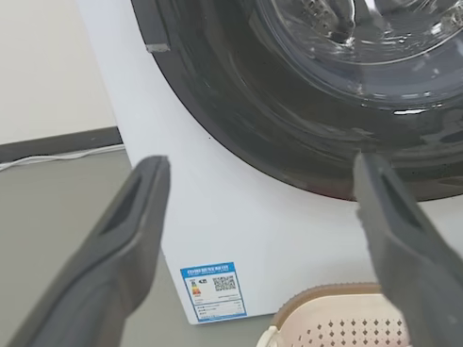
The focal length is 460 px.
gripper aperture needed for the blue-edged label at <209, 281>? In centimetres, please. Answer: 6.7
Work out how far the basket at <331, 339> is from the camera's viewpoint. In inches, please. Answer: 21.2
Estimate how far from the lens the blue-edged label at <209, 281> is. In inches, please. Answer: 23.1
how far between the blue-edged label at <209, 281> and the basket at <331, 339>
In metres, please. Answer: 0.166
